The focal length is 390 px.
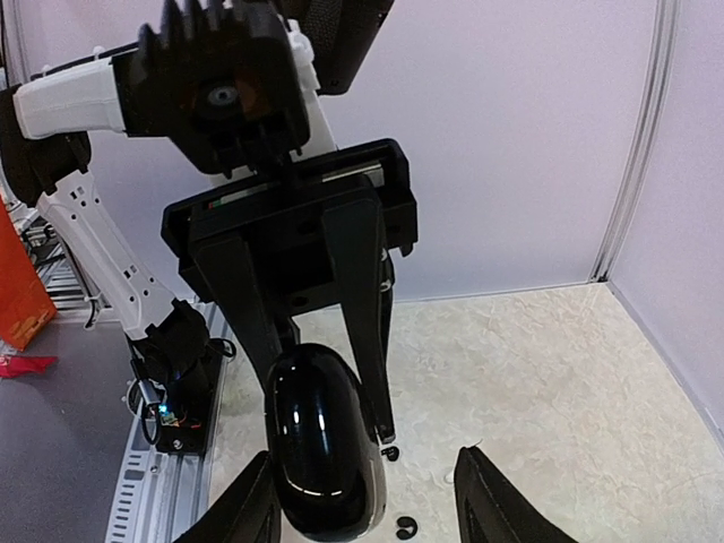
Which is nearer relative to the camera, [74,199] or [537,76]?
[74,199]

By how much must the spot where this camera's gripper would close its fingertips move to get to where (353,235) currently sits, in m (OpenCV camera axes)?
(-0.004, -0.064, 0.030)

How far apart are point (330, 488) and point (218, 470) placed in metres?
0.41

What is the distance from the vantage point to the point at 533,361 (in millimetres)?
532

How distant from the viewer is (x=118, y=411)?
0.45 m

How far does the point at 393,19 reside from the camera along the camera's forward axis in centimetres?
43.1

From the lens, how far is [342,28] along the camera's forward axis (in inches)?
6.04

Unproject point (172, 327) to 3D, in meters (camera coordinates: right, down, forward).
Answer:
(-0.214, 0.064, 0.394)

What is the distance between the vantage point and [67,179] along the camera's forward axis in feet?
1.00

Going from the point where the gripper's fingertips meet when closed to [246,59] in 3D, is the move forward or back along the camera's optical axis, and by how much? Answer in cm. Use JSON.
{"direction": "back", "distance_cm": 2.4}

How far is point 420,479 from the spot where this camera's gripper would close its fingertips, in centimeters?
36.1

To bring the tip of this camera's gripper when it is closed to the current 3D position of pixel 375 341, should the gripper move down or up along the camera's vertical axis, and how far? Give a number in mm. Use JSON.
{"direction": "up", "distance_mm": 31}

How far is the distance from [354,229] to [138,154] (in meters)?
0.53

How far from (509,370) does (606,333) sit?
0.21 metres

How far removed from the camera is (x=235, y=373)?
522 millimetres

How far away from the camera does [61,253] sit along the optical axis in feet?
2.60

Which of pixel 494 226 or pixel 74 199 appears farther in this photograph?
pixel 494 226

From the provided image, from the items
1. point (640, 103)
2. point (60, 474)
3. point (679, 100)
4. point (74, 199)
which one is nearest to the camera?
point (74, 199)

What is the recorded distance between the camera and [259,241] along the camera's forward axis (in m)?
0.14

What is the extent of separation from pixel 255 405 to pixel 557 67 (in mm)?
656

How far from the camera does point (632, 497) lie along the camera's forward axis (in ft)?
1.11

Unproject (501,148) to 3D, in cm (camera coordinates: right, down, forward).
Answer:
(21.5, -18.9, 55.7)

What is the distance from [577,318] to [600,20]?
500 millimetres

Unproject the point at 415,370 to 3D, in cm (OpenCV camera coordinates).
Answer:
(7.3, 14.1, 53.0)

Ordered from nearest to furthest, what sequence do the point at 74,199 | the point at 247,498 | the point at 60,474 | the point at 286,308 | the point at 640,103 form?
the point at 247,498 → the point at 286,308 → the point at 74,199 → the point at 60,474 → the point at 640,103

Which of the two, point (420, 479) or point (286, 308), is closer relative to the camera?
point (286, 308)

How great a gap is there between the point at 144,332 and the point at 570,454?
528mm
